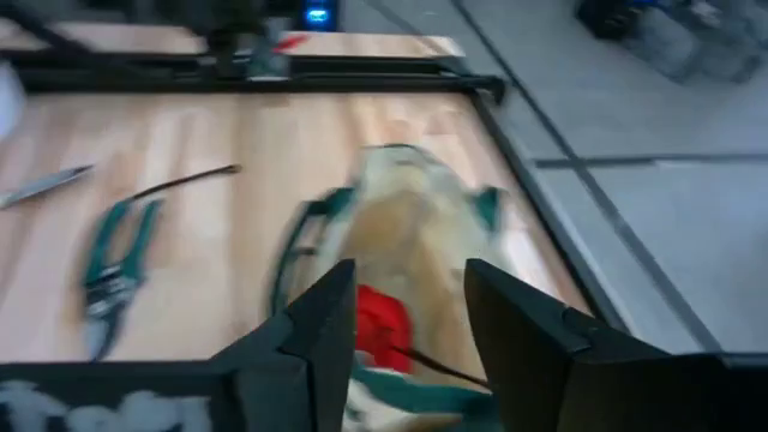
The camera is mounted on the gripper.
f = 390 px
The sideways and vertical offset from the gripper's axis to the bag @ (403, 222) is 1cm to the right and 7cm down.
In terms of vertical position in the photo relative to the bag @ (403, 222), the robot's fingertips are further down.
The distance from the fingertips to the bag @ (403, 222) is 22cm.
